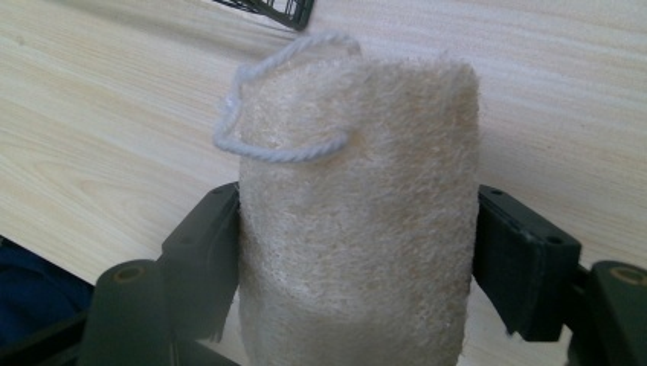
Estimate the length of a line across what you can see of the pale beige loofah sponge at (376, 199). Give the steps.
Physical span: about 5.4 cm
Edges: (240, 199), (476, 199)
Apparent span = 476 - 240 = 236 px
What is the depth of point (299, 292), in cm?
7.3
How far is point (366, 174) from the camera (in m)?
0.066
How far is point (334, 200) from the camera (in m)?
0.067
